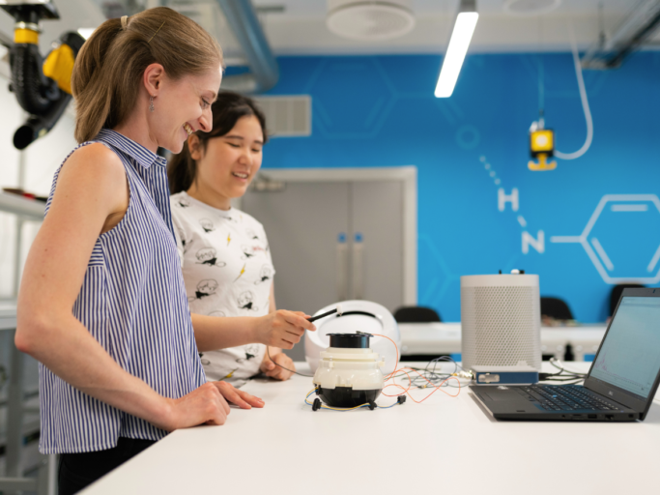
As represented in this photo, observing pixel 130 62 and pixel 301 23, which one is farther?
pixel 301 23

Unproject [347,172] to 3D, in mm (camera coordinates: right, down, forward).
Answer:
(160, -687, 4685)

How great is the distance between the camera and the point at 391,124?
15.6ft

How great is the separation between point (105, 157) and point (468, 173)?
424 centimetres

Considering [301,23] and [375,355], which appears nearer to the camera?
[375,355]

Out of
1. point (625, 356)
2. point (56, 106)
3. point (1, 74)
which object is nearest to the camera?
point (625, 356)

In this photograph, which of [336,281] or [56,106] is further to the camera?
[336,281]

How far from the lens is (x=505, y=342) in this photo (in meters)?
1.30

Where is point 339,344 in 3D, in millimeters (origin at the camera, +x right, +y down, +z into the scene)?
(20, 195, 1025)

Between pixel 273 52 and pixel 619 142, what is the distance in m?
3.31

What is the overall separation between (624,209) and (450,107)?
184 cm

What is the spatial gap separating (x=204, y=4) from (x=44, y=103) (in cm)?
166

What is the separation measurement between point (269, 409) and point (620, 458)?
61cm

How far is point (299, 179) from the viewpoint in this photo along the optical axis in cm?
471

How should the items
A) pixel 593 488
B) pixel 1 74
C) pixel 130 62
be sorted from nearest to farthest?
1. pixel 593 488
2. pixel 130 62
3. pixel 1 74

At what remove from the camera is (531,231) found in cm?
462

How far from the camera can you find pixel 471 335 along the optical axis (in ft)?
4.44

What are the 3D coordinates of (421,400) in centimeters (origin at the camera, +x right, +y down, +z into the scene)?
(20, 33, 110)

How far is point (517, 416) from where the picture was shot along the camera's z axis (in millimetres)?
898

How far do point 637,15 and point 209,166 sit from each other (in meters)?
3.90

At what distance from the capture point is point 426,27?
15.2 ft

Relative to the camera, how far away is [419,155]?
470 centimetres

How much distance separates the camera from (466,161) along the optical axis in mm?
4679
